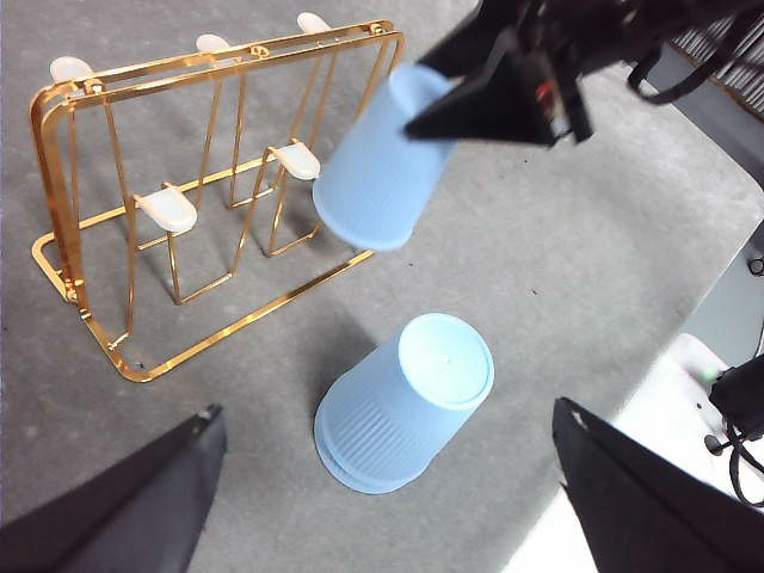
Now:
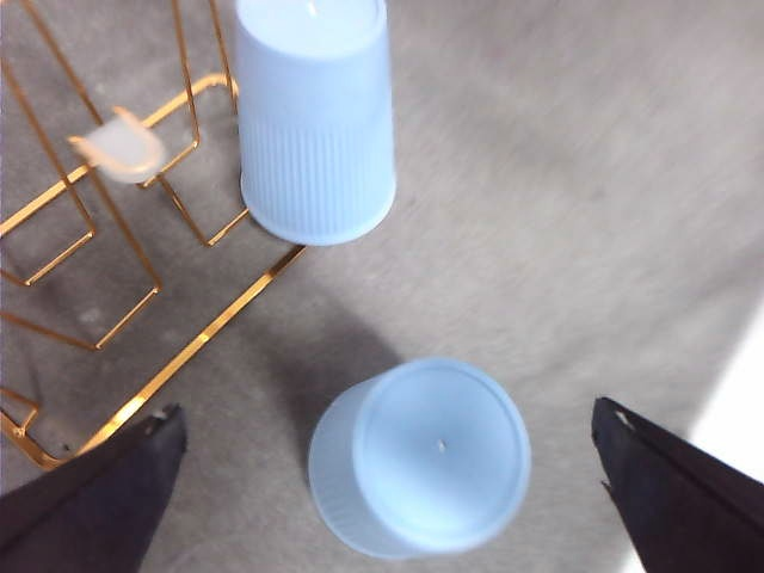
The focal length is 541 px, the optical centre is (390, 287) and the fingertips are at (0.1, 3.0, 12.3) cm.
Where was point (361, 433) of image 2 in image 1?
[402, 344]
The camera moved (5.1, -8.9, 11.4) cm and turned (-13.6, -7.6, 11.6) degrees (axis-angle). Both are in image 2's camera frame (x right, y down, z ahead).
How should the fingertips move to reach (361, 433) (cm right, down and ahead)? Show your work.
In image 1: (402, 344)
Lens distortion: small
Corrected for the turn = (402, 344) rotated by (13.6, 7.6, -11.6) degrees = (473, 204)
Shift in y = 204 - 433 = -229 px
Pixels from centre = 204 - 287 = -83 px
Depth = (focal length · move down - pixels from centre · move ahead) / shift = (541 · (-8.9) - (-83) · 11.4) / (-229) = (-4814.9 - (-946.2)) / (-229) = -3868.7 / (-229) = 16.9 cm
Right of the camera = (x - centre x) · depth / focal length = (361 - 390) · 16.9 / 541 = -0.9 cm
Down from the camera = (y - centre y) · depth / focal length = (433 - 287) · 16.9 / 541 = 4.6 cm
From the fingertips = (right, down, depth) - fingertips = (-0.9, 4.6, 16.9) - (0.1, 3.0, 12.3) = (-1.0, 1.6, 4.6) cm
Between the fingers? no
